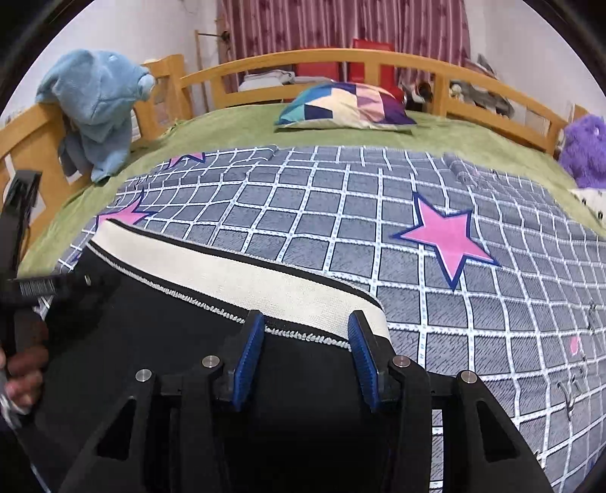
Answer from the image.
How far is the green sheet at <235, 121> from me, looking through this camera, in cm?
67.0 cm
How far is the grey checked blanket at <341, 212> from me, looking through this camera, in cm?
24.8 cm
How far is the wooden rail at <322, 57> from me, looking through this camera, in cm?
62.0 cm
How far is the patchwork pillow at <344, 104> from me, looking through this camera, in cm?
49.8 cm
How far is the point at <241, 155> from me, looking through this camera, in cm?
39.2 cm
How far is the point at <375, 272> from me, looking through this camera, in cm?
19.1 cm
